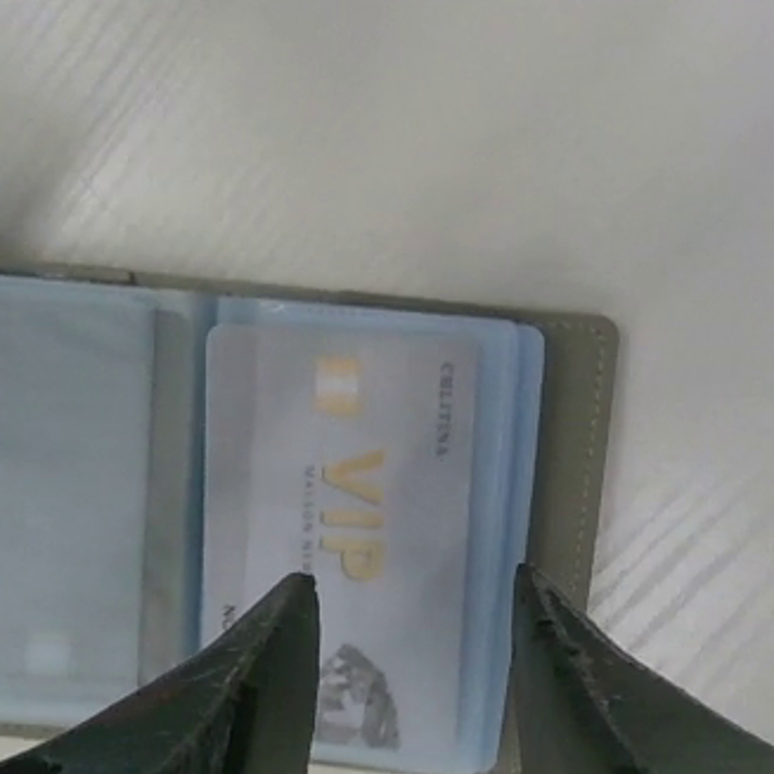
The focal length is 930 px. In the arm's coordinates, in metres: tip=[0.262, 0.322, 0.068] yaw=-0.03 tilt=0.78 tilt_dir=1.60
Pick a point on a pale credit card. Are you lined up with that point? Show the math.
Pale credit card: pixel (358, 507)
Spot straight below the gripper: (429, 550)
Error right in the picture: about -0.014 m
Error up in the picture: about 0.008 m
Picture right, in the arm's axes = (cos(yaw), sin(yaw)) = (cos(-0.03), sin(-0.03)) = (1.000, -0.030)
Picture up, in the arm's axes = (-sin(yaw), cos(yaw)) = (0.030, 1.000)
Move = error right * picture right + error up * picture up = -0.014 * (1.000, -0.030) + 0.008 * (0.030, 1.000) = (-0.014, 0.008) m
Goal = tip + move = (0.262, 0.322) + (-0.014, 0.008) = (0.248, 0.330) m
Distance to move = sqrt((-0.014)^2 + 0.008^2) = 0.016 m
Lined up (within 0.02 m)? 0.016 < 0.02, so yes
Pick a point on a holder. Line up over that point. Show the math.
Holder: pixel (581, 436)
Spot straight below the gripper: (429, 550)
Error right in the picture: about 0.031 m
Error up in the picture: about 0.022 m
Picture right, in the arm's axes = (cos(yaw), sin(yaw)) = (cos(-0.03), sin(-0.03)) = (1.000, -0.030)
Picture up, in the arm's axes = (-sin(yaw), cos(yaw)) = (0.030, 1.000)
Move = error right * picture right + error up * picture up = 0.031 * (1.000, -0.030) + 0.022 * (0.030, 1.000) = (0.032, 0.021) m
Goal = tip + move = (0.262, 0.322) + (0.032, 0.021) = (0.294, 0.343) m
Distance to move = sqrt(0.032^2 + 0.021^2) = 0.038 m
Lined up to begin with (within 0.02 m)? 0.038 >= 0.02, so no
